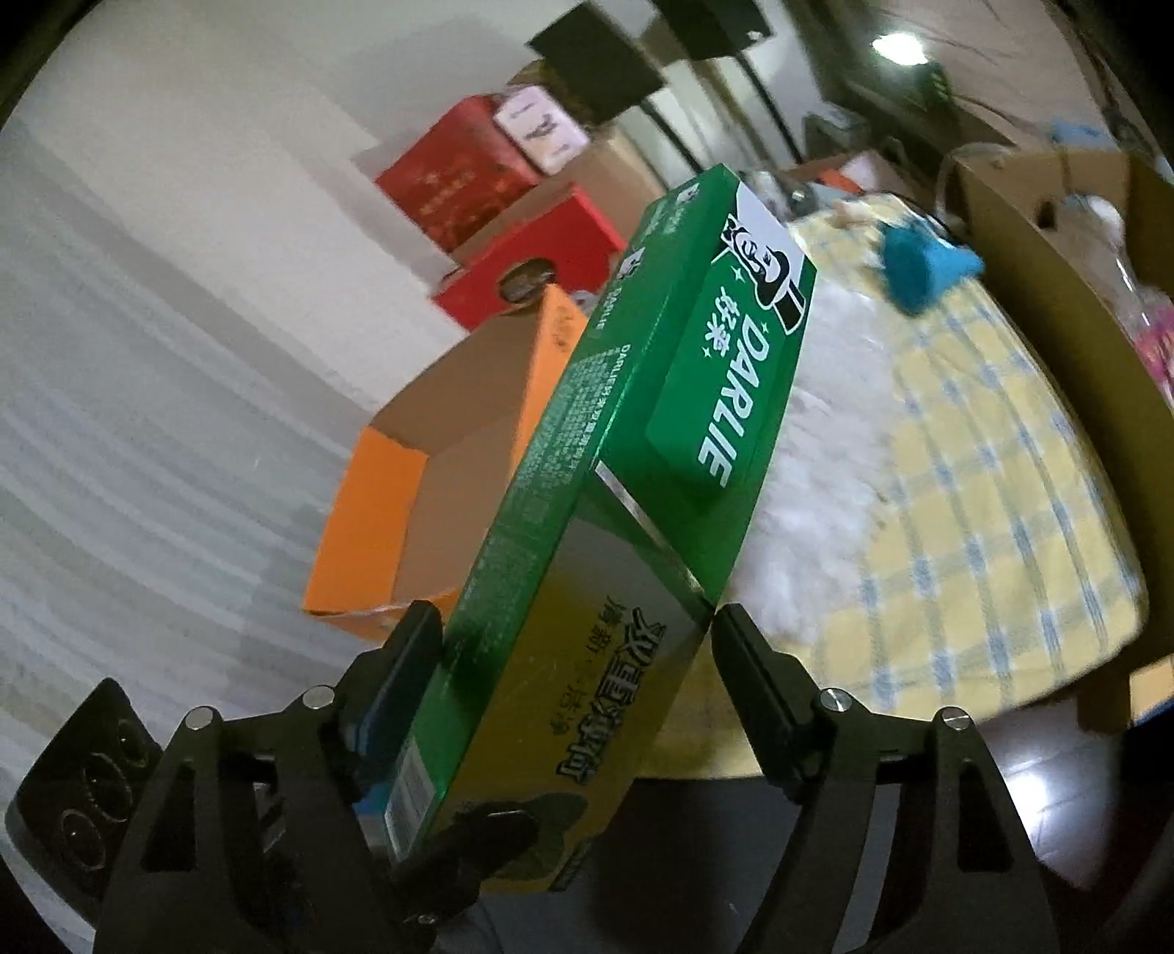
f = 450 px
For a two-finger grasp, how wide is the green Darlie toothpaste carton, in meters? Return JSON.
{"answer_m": 0.060}
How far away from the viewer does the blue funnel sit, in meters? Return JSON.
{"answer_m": 0.180}
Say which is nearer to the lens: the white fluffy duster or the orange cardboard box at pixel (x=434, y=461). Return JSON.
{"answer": "white fluffy duster"}
